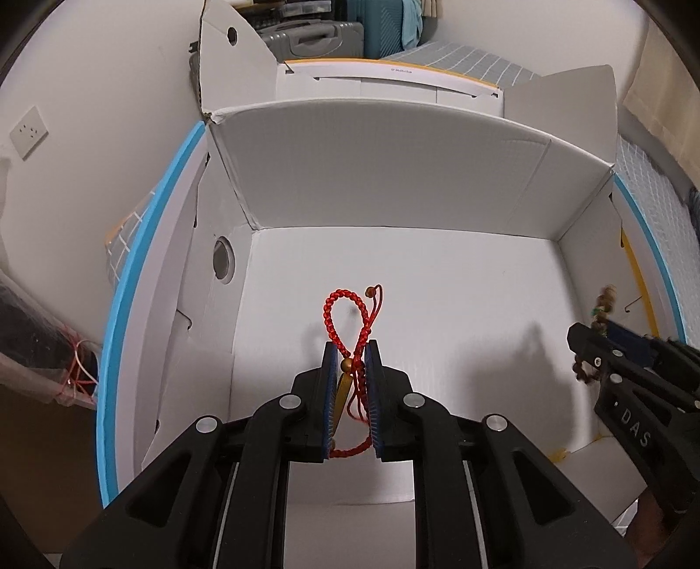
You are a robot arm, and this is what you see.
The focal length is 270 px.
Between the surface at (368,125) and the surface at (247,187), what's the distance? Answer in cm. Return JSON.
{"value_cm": 10.1}
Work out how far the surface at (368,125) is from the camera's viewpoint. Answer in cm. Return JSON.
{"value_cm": 14.4}
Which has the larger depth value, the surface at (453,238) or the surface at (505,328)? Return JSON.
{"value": "surface at (453,238)"}
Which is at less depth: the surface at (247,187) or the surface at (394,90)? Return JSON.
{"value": "surface at (247,187)"}
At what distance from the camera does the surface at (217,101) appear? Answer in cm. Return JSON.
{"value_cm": 13.4}
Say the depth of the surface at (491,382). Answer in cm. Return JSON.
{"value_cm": 17.3}
